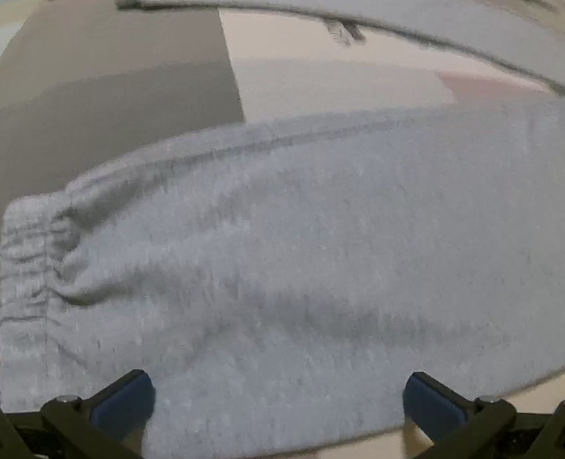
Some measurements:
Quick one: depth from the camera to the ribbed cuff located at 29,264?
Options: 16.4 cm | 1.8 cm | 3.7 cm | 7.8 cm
16.4 cm
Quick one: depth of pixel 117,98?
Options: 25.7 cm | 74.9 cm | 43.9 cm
25.7 cm
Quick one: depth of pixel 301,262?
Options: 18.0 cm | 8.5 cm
18.0 cm
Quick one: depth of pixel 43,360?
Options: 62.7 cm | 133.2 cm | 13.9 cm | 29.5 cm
13.9 cm
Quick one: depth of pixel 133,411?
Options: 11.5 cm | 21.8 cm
11.5 cm
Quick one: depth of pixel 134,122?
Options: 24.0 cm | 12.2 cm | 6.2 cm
24.0 cm
